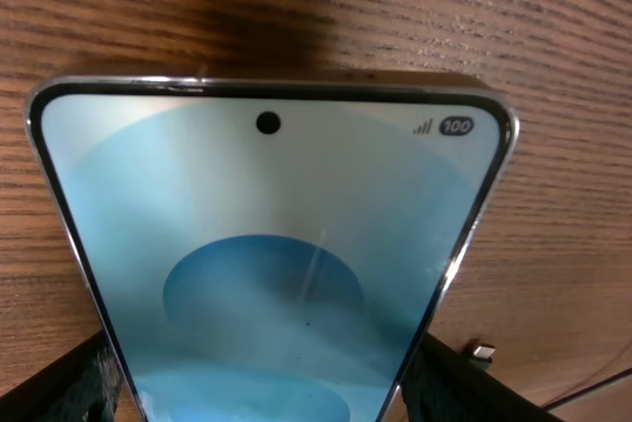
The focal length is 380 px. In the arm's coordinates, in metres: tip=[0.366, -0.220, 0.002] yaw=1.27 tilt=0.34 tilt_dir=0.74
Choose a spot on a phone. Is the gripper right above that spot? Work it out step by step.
Phone: at (270, 199)
Spot straight below the gripper: (261, 347)
Offset right in the image ≈ -0.001 m
Offset up in the image ≈ 0.049 m
Image right, in the arm's axes = (cos(yaw), sin(yaw)) = (cos(1.27), sin(1.27)) = (0.296, 0.955)
Image up, in the arm's axes = (-sin(yaw), cos(yaw)) = (-0.955, 0.296)
Move = offset right × image right + offset up × image up = -0.001 × (0.296, 0.955) + 0.049 × (-0.955, 0.296) = (-0.047, 0.014) m
Target = tip + move = (0.366, -0.220) + (-0.047, 0.014) = (0.319, -0.206) m
Distance to move = √((-0.047)² + 0.014²) = 0.049 m
Lined up (within 0.02 m)? 0.049 ≥ 0.02, so no
